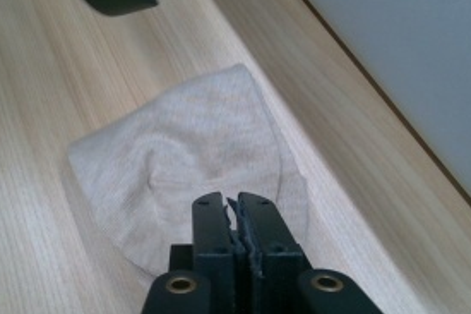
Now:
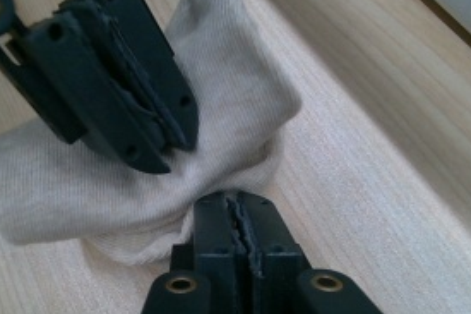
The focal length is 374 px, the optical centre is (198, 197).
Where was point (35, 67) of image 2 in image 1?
moved
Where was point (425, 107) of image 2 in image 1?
[394, 199]
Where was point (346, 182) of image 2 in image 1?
[330, 251]
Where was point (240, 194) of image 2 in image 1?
on the gripper
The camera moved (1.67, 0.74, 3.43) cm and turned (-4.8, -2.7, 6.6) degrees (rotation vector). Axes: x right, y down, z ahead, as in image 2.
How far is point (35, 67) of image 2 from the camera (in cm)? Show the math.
Match in image 1: it moved, so can't triangulate
Depth by eye ≈ 6.9 cm
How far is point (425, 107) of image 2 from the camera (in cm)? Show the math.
Match in image 1: (394, 199)
Lens distortion: small
Without the rotation = (394, 199) rotated by (4.8, 2.7, -6.6) degrees = (415, 143)
Parallax in y = 143 - 107 = 36 px
Pixels from centre = 143 - 197 = -54 px
Depth = (focal length × move down - pixels from centre × move ahead) / parallax = (374 × 0.74 - (-54) × 3.43) / 36 = (276.76 - (-185.22)) / 36 = 461.98 / 36 = 12.8 cm
